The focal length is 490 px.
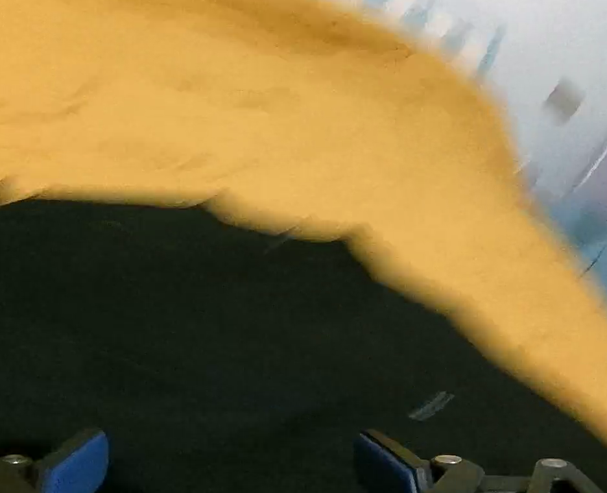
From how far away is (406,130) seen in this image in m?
1.161

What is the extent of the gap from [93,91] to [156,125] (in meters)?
0.112

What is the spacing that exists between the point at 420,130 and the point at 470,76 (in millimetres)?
601

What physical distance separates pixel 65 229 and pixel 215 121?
366 millimetres

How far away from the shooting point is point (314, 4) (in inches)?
51.98

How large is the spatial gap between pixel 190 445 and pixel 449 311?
1.165ft

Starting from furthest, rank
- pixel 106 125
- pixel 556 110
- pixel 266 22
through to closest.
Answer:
pixel 556 110, pixel 266 22, pixel 106 125

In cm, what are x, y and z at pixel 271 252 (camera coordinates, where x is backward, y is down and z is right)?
(-42.7, 0.5, -2.8)

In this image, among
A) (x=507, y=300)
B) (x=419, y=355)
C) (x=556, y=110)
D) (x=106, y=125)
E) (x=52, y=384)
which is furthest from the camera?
(x=556, y=110)

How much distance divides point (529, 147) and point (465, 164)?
3.360 ft

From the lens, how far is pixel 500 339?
0.534 metres

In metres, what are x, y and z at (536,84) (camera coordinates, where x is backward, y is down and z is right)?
(-1.815, -0.708, 0.995)

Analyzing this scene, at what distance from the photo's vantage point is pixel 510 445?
0.382m

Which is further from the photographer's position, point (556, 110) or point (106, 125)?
point (556, 110)

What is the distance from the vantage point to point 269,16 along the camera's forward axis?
4.136 feet

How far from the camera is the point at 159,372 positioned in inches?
10.80

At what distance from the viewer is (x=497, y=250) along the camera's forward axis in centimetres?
77.9

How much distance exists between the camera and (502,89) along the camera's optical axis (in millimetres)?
1830

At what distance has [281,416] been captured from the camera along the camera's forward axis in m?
0.292

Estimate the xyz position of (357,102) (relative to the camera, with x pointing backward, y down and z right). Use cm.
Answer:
(-113.4, -34.6, 13.5)

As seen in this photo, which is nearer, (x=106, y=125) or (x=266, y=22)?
(x=106, y=125)

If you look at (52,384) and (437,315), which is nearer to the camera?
(52,384)

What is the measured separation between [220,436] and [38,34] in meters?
0.720
